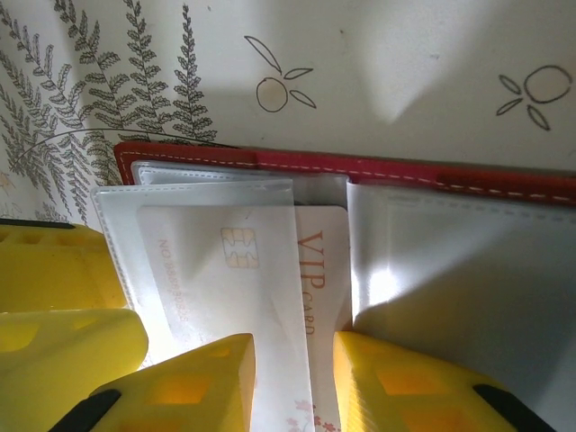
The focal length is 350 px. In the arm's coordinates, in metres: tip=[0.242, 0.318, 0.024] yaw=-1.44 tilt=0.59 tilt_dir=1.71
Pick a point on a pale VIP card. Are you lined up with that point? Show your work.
Pale VIP card: at (319, 261)
Going straight down, the gripper lands at: (306, 336)
Offset right in the image: about 0.003 m
Offset up in the image: about 0.025 m
Image right, in the arm's axes = (cos(yaw), sin(yaw)) = (cos(-1.44), sin(-1.44)) = (0.130, -0.991)
Image up, in the arm's axes = (-sin(yaw), cos(yaw)) = (0.991, 0.130)
Move = offset right * image right + offset up * image up = 0.003 * (0.130, -0.991) + 0.025 * (0.991, 0.130) = (0.025, 0.000) m
Goal = tip + move = (0.242, 0.318) + (0.025, 0.000) = (0.267, 0.318) m
Distance to move = sqrt(0.025^2 + 0.000^2) = 0.025 m
Lined up (within 0.02 m)? 0.025 >= 0.02, so no
